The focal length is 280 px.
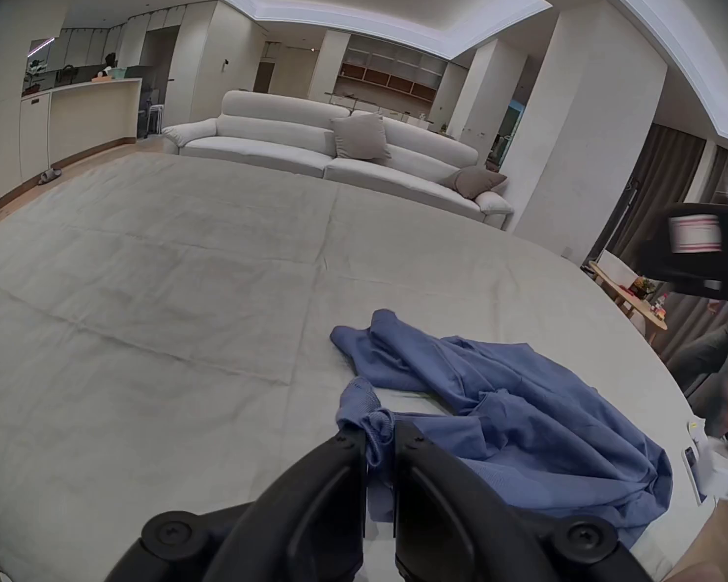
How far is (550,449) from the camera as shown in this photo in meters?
0.18

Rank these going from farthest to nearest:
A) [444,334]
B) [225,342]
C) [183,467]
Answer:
[444,334] > [225,342] > [183,467]

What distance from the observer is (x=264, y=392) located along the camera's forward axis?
0.787 ft

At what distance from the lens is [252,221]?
0.50m

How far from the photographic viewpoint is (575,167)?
1.43m

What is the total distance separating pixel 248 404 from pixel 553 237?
2.21 meters

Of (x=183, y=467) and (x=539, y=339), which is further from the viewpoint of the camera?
(x=539, y=339)

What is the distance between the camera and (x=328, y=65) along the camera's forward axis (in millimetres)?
4229

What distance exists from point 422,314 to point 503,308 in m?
0.20

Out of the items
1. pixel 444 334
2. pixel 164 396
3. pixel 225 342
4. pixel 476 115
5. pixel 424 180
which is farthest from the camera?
pixel 476 115

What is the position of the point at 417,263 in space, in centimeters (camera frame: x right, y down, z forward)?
(10.3, -5.3, 52.9)

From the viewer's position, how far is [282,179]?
0.78m

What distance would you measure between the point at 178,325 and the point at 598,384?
0.66 metres

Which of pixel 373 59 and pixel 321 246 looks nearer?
pixel 321 246

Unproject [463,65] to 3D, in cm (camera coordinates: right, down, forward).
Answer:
(178.5, -432.8, 393.7)

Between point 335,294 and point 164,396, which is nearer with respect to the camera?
point 164,396

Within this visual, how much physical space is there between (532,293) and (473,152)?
2060 millimetres

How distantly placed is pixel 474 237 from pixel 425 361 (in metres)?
0.64

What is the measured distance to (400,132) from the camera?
2.06m

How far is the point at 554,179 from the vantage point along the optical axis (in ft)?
4.93

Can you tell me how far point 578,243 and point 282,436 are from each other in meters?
2.39

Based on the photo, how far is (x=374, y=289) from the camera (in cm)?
41.9

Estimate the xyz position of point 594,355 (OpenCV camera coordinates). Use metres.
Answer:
(0.486, 0.131, 0.444)
